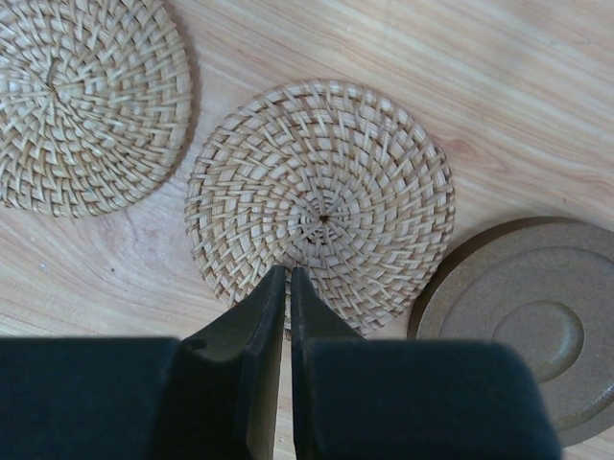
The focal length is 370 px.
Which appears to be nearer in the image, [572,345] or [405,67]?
[405,67]

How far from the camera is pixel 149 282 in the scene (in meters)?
0.158

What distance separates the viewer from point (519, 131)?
146 mm

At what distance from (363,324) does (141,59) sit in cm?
13.5

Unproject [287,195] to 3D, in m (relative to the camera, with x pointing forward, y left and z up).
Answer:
(0.146, 0.007, 0.013)

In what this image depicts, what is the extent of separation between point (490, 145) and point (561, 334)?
3.61 inches

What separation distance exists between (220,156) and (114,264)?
65 mm

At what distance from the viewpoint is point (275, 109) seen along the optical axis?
14.2 cm

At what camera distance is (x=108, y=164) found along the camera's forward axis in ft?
0.468

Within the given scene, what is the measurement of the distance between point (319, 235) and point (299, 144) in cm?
3.7

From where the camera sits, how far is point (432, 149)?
14.6cm

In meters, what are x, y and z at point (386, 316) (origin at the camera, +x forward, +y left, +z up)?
(0.159, -0.035, -0.038)

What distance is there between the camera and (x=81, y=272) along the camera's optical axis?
0.513ft

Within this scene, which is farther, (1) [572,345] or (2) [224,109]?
(1) [572,345]

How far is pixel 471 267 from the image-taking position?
15.1 cm

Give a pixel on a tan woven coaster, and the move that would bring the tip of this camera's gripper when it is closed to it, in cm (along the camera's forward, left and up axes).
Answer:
(86, 105), offset (-1.0, 7.5, 6.5)

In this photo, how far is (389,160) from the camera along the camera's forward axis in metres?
0.144
